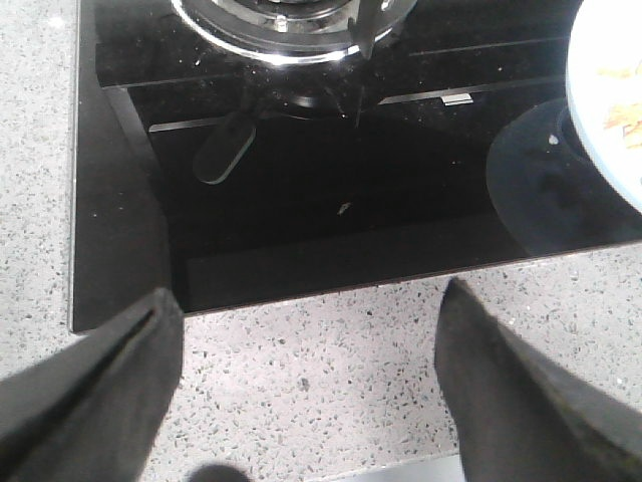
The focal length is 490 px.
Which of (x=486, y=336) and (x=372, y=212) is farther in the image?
(x=372, y=212)

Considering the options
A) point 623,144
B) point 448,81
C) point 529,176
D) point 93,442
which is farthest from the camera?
point 448,81

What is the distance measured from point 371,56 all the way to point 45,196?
21.7cm

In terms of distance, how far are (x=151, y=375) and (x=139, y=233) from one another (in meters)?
0.185

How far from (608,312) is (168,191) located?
24.9cm

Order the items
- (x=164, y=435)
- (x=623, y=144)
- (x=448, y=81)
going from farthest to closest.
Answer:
(x=448, y=81), (x=623, y=144), (x=164, y=435)

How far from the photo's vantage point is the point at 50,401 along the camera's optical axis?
0.219ft

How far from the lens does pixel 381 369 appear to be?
0.246 metres

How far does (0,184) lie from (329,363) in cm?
20.9

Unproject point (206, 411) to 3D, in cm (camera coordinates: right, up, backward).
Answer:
(-5.4, -9.0, -23.3)

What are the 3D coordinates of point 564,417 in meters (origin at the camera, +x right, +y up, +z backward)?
(0.035, -0.028, -0.071)

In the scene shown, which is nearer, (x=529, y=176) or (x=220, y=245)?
(x=220, y=245)

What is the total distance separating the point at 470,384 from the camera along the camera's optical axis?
9.9 cm

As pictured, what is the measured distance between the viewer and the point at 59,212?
0.896ft

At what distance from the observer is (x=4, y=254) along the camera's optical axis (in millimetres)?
261

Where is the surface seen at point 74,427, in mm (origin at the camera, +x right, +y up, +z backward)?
(-35, -29, -70)

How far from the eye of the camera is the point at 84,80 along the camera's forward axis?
311mm

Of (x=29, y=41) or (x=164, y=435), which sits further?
(x=29, y=41)

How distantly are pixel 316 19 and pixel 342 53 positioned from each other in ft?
0.094

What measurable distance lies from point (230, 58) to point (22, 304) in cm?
18.8

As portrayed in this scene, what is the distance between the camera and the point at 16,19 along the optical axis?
0.334 metres

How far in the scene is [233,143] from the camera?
29.5 centimetres

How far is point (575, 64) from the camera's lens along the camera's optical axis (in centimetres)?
25.9
